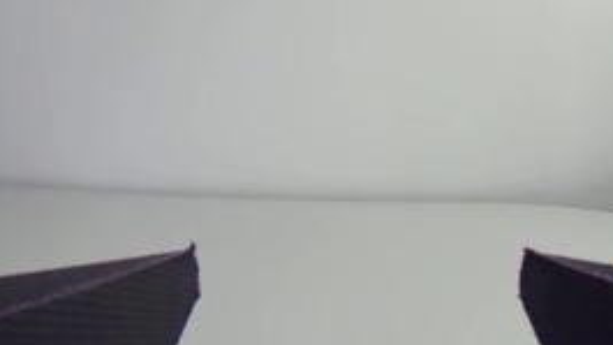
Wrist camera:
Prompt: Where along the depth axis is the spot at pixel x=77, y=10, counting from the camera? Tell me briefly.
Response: The spot at pixel x=77, y=10 lies at roughly 798 millimetres from the camera.

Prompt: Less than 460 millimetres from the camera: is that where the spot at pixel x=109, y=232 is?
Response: No

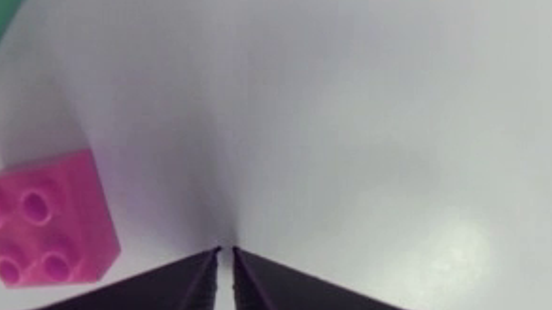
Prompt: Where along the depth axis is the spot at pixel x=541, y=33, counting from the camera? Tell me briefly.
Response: The spot at pixel x=541, y=33 lies at roughly 100 millimetres from the camera.

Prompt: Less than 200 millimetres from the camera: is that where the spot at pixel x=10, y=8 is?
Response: Yes

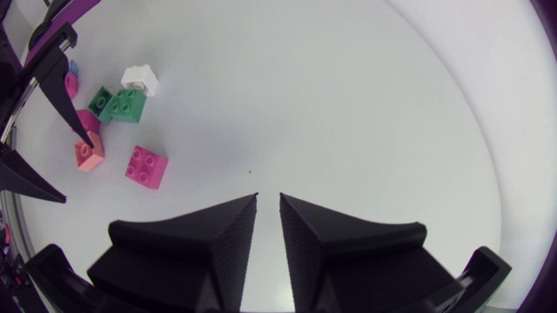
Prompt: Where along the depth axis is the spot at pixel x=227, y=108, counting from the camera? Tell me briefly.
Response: The spot at pixel x=227, y=108 lies at roughly 194 millimetres from the camera.

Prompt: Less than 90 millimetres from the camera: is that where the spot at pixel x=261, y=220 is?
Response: No

